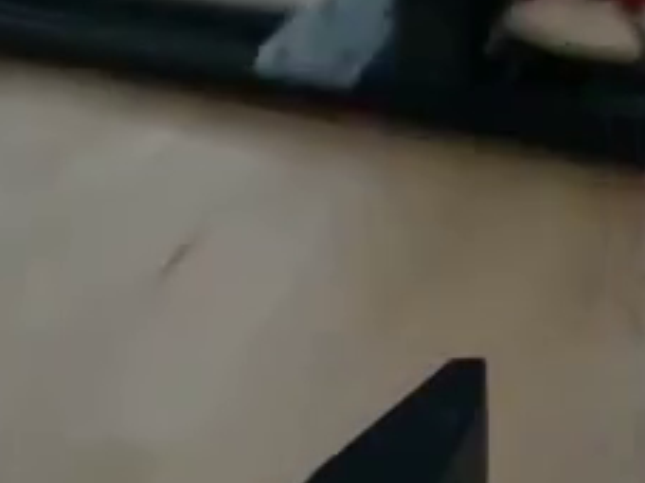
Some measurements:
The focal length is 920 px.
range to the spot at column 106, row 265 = 35.1 cm
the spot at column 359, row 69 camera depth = 41.9 cm
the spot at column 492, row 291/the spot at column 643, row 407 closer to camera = the spot at column 643, row 407
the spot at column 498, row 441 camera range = 27.3 cm
